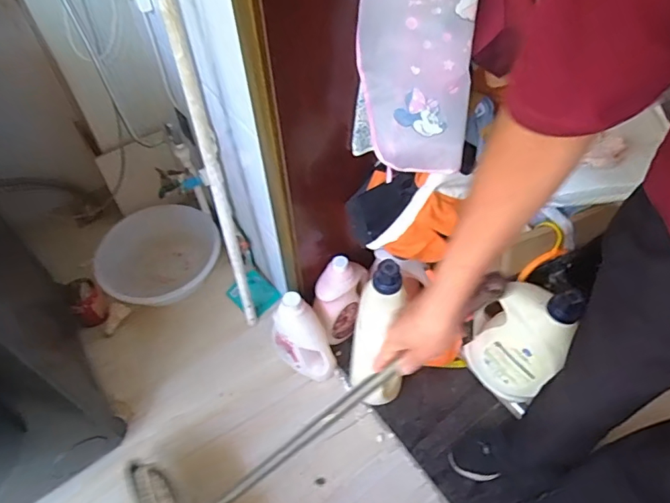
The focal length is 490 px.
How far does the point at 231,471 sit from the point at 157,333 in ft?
1.40

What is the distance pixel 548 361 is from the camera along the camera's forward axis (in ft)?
3.26

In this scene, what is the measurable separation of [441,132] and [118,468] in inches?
38.60

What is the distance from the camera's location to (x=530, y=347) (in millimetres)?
1009

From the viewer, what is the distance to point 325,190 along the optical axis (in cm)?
101.8

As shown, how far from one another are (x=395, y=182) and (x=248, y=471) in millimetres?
712

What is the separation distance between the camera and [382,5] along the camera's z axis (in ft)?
2.28

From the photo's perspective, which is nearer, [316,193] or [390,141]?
[390,141]

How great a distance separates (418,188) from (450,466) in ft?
2.03

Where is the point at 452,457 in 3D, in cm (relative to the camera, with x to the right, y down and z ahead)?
(25.9, 45.2, 108.2)

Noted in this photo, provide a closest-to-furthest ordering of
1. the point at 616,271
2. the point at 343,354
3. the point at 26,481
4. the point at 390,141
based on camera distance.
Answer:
the point at 616,271
the point at 390,141
the point at 26,481
the point at 343,354

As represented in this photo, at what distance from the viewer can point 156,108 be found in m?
1.23

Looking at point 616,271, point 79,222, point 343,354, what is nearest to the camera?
point 616,271

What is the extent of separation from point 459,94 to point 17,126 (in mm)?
1217

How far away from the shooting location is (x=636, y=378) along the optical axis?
569mm

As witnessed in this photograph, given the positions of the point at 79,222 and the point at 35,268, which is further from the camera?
the point at 79,222

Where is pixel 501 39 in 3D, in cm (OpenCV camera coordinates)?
(24.7, -31.5, 73.0)

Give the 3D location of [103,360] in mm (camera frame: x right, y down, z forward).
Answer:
(-597, 281, 1269)

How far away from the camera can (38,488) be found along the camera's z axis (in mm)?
991

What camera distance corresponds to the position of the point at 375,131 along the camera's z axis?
33.42 inches

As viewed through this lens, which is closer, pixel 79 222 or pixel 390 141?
pixel 390 141

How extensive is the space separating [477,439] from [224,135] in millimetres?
883

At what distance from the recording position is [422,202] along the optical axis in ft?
3.00
